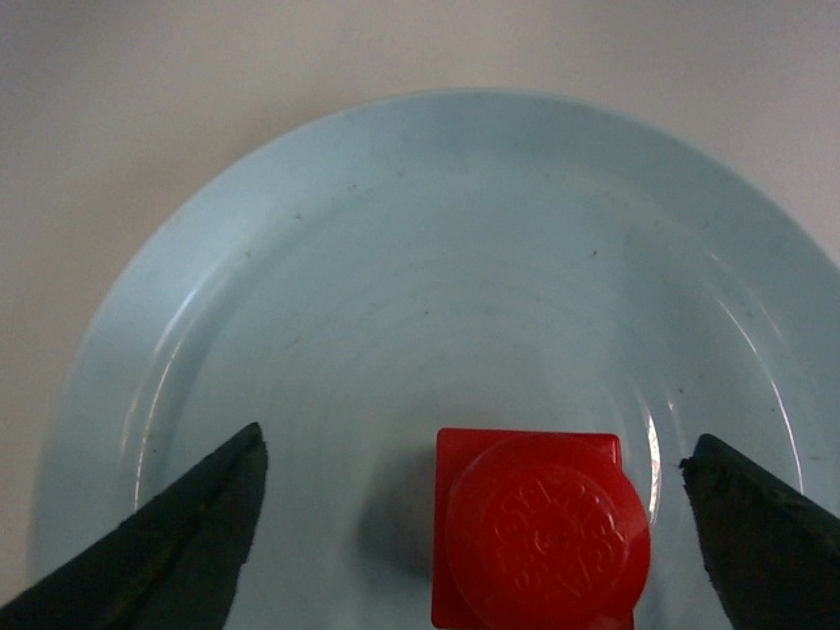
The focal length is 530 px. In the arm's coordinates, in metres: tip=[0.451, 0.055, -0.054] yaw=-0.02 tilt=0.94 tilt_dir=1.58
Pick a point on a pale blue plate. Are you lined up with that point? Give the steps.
Pale blue plate: at (328, 261)
Spot straight below the gripper: (477, 445)
Offset right in the picture ≈ -0.037 m
Offset up in the picture ≈ 0.051 m
Picture right, in the arm's axes = (cos(yaw), sin(yaw)) = (cos(-0.02), sin(-0.02)) = (1.000, -0.020)
Picture up, in the arm's axes = (-sin(yaw), cos(yaw)) = (0.020, 1.000)
Move = offset right × picture right + offset up × picture up = -0.037 × (1.000, -0.020) + 0.051 × (0.020, 1.000) = (-0.036, 0.052) m
Goal = tip + move = (0.451, 0.055) + (-0.036, 0.052) = (0.415, 0.107) m
Distance to move = √((-0.036)² + 0.052²) = 0.063 m
Lined up (within 0.02 m)? 0.063 ≥ 0.02, so no
